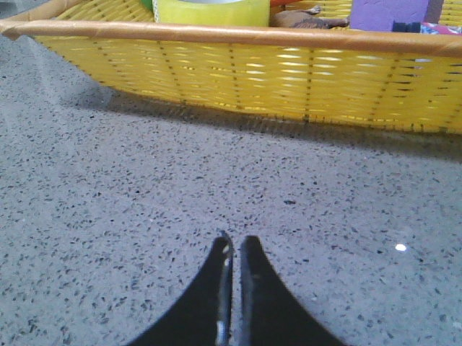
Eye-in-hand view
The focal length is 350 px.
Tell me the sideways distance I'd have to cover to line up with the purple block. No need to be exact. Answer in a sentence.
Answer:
Lining my fingers up with the purple block takes a sideways move of 5 inches right.
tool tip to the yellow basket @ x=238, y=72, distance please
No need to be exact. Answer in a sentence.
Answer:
From the end effector fingertips to the yellow basket it is 5 inches.
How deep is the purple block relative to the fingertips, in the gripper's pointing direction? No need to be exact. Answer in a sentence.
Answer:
The remaining forward travel before the fingers are even with the purple block is 9 inches.
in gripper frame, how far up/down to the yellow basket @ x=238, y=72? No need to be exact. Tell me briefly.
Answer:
It's 2 inches up in the gripper's frame.
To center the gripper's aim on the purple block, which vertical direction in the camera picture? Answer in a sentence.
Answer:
In the wrist camera frame, the gripper points at the purple block by going up.
